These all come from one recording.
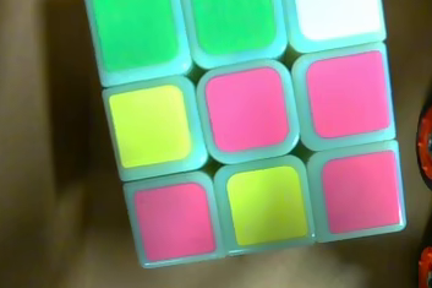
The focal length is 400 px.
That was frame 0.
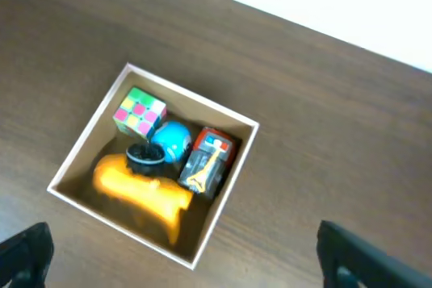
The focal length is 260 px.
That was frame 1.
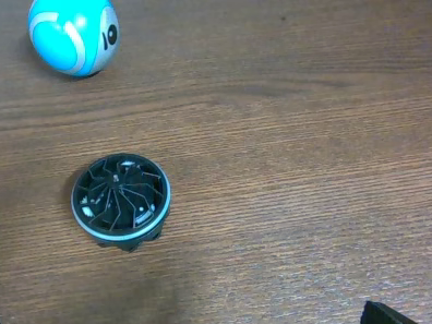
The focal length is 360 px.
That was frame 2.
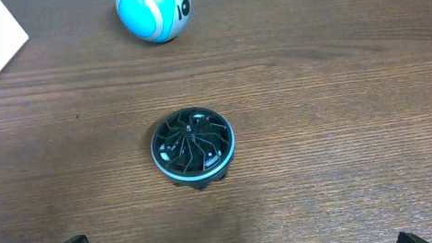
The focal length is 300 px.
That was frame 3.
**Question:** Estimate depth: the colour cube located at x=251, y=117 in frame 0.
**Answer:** The camera depth at the colour cube located at x=251, y=117 in frame 0 is 0.083 m.

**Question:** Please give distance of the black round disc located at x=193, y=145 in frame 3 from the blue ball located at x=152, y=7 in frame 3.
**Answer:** The black round disc located at x=193, y=145 in frame 3 and the blue ball located at x=152, y=7 in frame 3 are 0.115 m apart.

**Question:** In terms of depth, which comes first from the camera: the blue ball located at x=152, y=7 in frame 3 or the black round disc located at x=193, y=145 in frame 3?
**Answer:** The nearer to the camera, of the blue ball located at x=152, y=7 in frame 3 and the black round disc located at x=193, y=145 in frame 3, is the black round disc.

